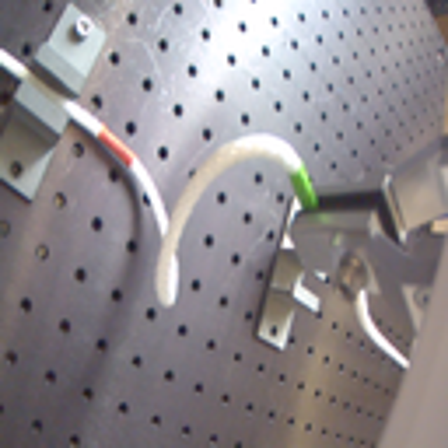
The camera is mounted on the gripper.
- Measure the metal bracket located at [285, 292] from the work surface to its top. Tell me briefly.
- I'd say 2.9 cm.
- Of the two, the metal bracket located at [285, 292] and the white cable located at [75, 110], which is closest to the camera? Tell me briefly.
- Pretty sure it's the white cable.
